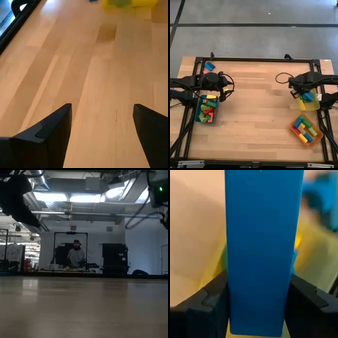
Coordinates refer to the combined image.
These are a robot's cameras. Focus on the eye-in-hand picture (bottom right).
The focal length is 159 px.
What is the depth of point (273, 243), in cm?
6.9
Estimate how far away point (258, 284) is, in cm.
7.7
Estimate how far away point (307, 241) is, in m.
0.218
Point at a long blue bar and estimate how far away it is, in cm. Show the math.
Location: (264, 239)
Edge pixels: (227, 248), (293, 248)
Apparent span = 293 - 227 = 66 px
Physical span ~ 2.9 cm
Depth = focal length * physical span / apparent span = 159 * 2.9 / 66 = 7.0 cm
